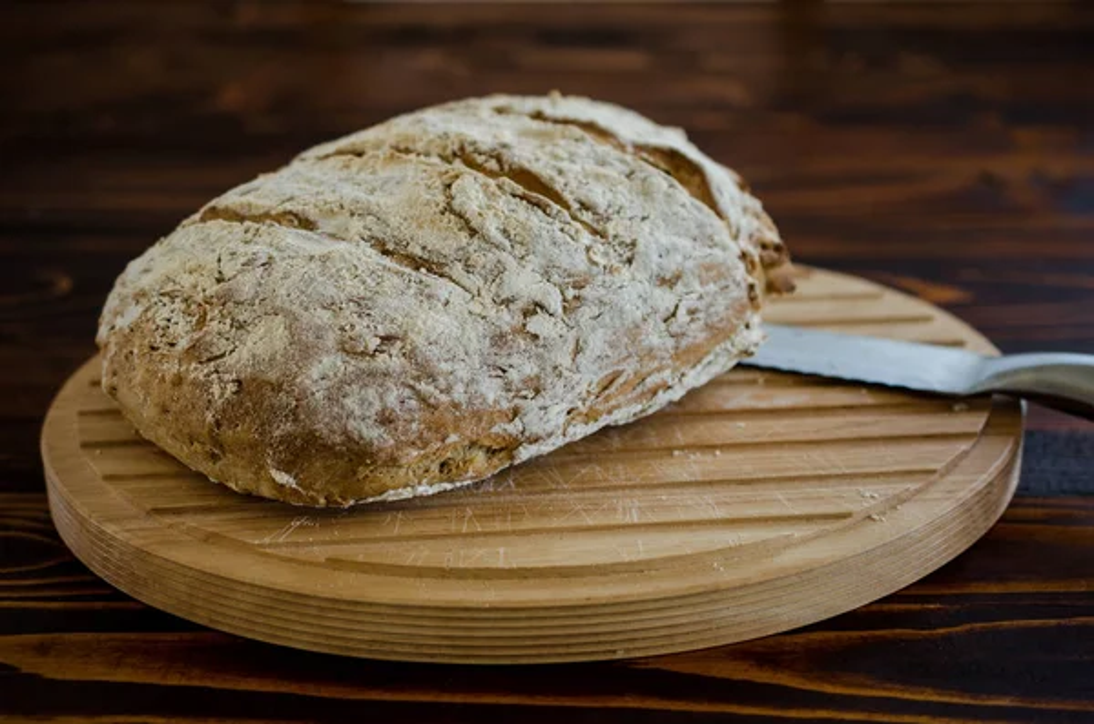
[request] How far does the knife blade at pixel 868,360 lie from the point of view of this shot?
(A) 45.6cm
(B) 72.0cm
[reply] B
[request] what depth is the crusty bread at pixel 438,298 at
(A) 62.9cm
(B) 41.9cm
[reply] A
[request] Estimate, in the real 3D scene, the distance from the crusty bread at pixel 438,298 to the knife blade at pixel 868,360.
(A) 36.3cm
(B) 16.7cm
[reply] B
